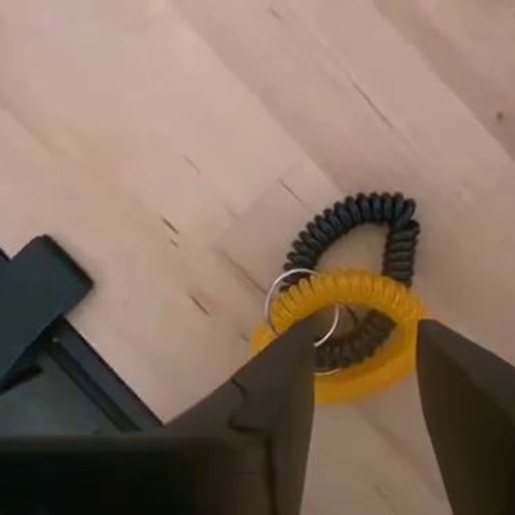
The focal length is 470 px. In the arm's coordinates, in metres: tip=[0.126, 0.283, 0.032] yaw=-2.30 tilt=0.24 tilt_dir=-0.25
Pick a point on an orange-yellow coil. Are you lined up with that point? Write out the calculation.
Orange-yellow coil: pixel (355, 288)
Where the gripper would land: (371, 309)
Offset right in the picture ≈ -0.005 m
Offset up in the picture ≈ 0.007 m
Picture right, in the arm's axes = (cos(yaw), sin(yaw)) = (cos(-2.30), sin(-2.30)) = (-0.666, -0.746)
Picture up, in the arm's axes = (-sin(yaw), cos(yaw)) = (0.746, -0.666)
Move = offset right · picture right + offset up · picture up = -0.005 · (-0.666, -0.746) + 0.007 · (0.746, -0.666) = (0.009, -0.001) m
Target = tip + move = (0.126, 0.283) + (0.009, -0.001) = (0.135, 0.282) m
Distance to move = √(0.009² + (-0.001)²) = 0.009 m
Lined up (within 0.02 m)? 0.009 < 0.02, so yes
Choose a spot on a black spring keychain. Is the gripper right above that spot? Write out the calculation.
Black spring keychain: pixel (378, 208)
Where the gripper would land: (371, 309)
Offset right in the picture ≈ 0.002 m
Offset up in the picture ≈ 0.030 m
Picture right, in the arm's axes = (cos(yaw), sin(yaw)) = (cos(-2.30), sin(-2.30)) = (-0.666, -0.746)
Picture up, in the arm's axes = (-sin(yaw), cos(yaw)) = (0.746, -0.666)
Move = offset right · picture right + offset up · picture up = 0.002 · (-0.666, -0.746) + 0.030 · (0.746, -0.666) = (0.021, -0.021) m
Target = tip + move = (0.126, 0.283) + (0.021, -0.021) = (0.147, 0.262) m
Distance to move = √(0.021² + (-0.021)²) = 0.030 m
Lined up (within 0.02 m)? 0.030 ≥ 0.02, so no
